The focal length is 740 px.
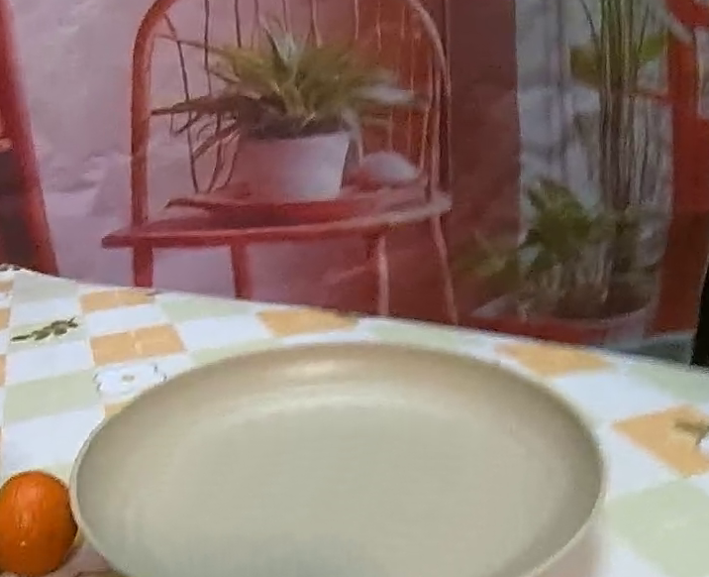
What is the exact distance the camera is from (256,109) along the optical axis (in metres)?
0.90

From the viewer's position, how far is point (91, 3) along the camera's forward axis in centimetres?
79.7

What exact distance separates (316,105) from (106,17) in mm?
279

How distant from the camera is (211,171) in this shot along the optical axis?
35.60 inches

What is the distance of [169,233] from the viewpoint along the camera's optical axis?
0.91 meters

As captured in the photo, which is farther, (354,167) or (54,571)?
(354,167)

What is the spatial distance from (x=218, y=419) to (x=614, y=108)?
93.3cm

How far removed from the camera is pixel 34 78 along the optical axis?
2.619 feet

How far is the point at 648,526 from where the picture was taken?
255 mm

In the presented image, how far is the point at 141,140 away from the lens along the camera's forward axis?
2.839ft

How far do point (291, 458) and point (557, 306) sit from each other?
35.24 inches

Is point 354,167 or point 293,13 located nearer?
point 293,13

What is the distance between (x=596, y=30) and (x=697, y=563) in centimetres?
94.9

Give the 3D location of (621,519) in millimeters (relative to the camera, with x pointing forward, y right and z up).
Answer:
(260, 104, -82)

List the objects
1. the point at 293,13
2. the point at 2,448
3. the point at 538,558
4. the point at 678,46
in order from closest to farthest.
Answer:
the point at 538,558, the point at 2,448, the point at 293,13, the point at 678,46

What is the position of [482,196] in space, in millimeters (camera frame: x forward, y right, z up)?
(1035, 181, 133)

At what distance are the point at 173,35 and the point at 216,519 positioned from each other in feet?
2.37

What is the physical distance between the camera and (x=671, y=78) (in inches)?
42.11

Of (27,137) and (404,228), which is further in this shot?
(404,228)

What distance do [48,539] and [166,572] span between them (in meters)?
0.04

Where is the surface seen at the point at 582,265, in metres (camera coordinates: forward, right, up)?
(1.116, 0.353, 0.049)

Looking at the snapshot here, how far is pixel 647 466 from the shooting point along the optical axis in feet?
0.98

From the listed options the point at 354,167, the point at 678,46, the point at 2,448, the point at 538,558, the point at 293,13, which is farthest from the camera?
the point at 678,46
